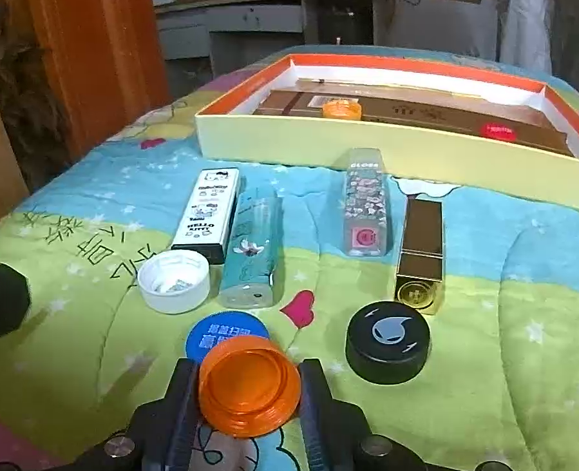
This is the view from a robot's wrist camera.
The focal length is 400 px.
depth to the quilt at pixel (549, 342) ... 0.131 metres.
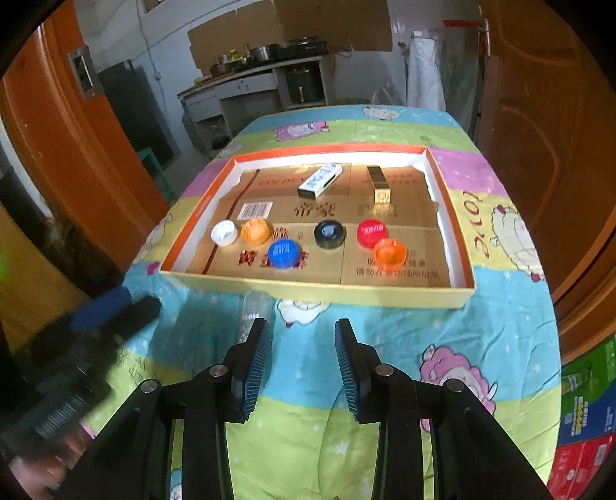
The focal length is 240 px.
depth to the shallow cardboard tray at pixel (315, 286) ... 0.177 metres.
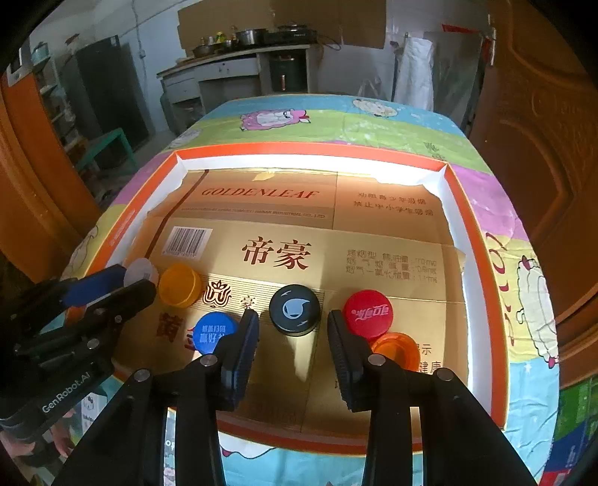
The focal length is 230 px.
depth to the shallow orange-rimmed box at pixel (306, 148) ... 0.208 metres.
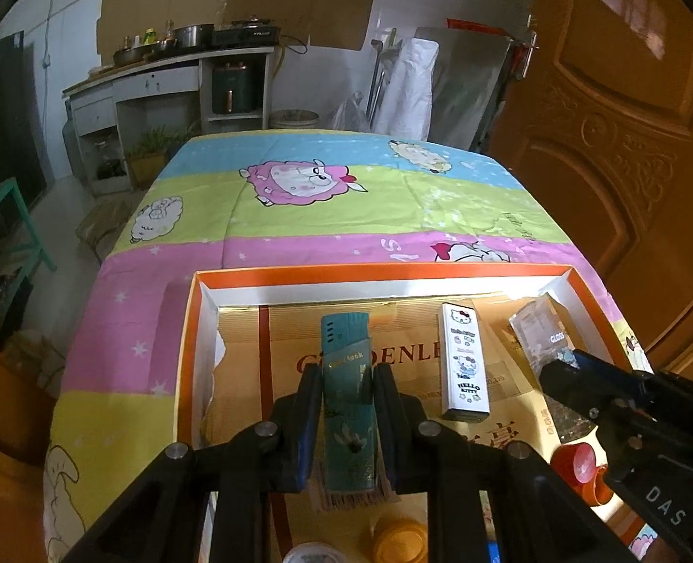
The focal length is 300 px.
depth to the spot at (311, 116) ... 1.597 metres.
